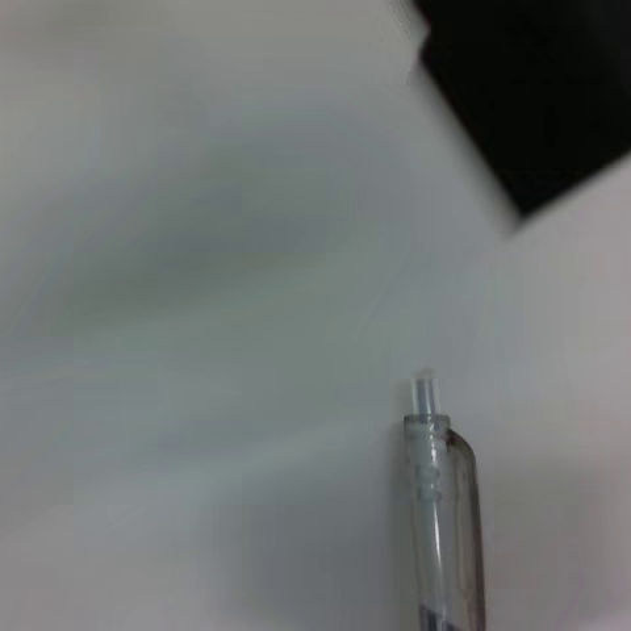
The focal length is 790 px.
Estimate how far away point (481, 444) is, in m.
0.21
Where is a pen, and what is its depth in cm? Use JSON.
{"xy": [439, 456], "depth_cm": 20.2}
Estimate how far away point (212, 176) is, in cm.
23.0
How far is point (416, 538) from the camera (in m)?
0.20
